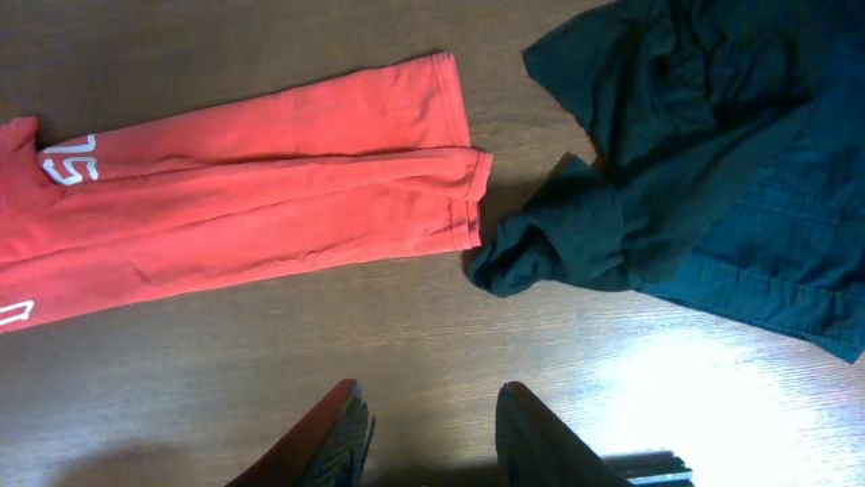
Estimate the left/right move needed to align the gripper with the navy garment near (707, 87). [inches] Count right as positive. 9.0
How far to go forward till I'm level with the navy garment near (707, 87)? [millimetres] 309
